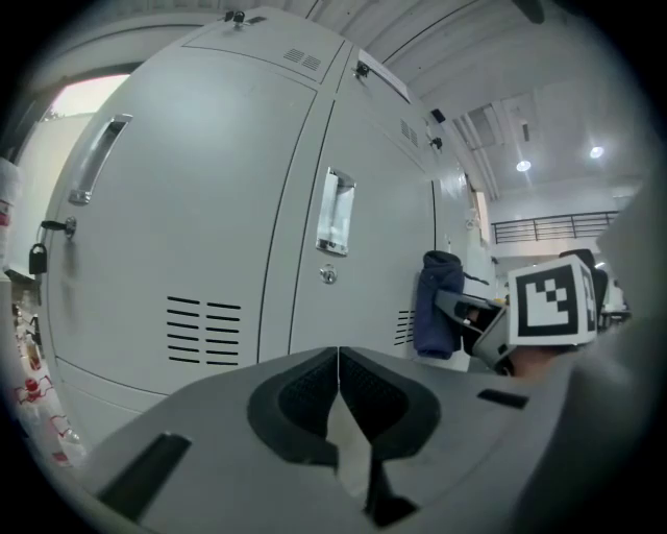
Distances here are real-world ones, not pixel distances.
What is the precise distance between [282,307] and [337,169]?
0.18 metres

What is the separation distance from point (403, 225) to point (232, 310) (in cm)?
27.0

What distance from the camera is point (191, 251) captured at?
0.10m

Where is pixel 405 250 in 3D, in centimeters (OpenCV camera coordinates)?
(12.1, -2.9, 25.4)

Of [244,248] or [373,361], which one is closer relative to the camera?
[373,361]

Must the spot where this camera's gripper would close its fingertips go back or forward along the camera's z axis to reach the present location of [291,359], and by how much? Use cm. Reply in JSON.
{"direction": "back", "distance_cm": 2.4}

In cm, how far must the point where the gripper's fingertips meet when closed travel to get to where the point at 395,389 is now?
5.6

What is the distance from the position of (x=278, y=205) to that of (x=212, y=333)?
135mm

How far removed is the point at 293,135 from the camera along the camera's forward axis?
15.2 cm

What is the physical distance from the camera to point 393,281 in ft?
0.77

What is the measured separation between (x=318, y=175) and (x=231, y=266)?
137mm

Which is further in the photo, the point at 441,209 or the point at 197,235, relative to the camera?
the point at 441,209

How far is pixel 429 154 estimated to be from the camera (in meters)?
0.35

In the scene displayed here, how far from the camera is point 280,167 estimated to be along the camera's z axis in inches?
5.76

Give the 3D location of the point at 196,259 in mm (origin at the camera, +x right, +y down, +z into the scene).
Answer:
(-117, -7, 108)

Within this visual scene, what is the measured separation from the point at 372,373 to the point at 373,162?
0.898 feet

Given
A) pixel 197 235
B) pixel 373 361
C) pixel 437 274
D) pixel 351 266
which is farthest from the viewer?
pixel 437 274

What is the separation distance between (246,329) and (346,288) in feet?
0.38

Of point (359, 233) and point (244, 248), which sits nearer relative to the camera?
point (244, 248)

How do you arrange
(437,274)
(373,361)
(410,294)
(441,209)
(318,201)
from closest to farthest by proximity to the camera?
(373,361), (318,201), (437,274), (410,294), (441,209)

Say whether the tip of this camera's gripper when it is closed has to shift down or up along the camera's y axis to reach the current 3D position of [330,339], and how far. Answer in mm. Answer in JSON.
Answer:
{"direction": "down", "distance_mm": 31}

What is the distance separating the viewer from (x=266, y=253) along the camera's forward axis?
0.460 ft

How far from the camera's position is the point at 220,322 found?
0.12 meters

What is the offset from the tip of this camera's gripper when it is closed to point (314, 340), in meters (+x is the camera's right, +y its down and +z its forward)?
(-0.031, 0.027, 0.053)

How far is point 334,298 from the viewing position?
0.585 ft

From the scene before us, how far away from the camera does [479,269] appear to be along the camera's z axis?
45.8 cm

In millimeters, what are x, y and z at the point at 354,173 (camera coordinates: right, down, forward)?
(27, -132, 199)
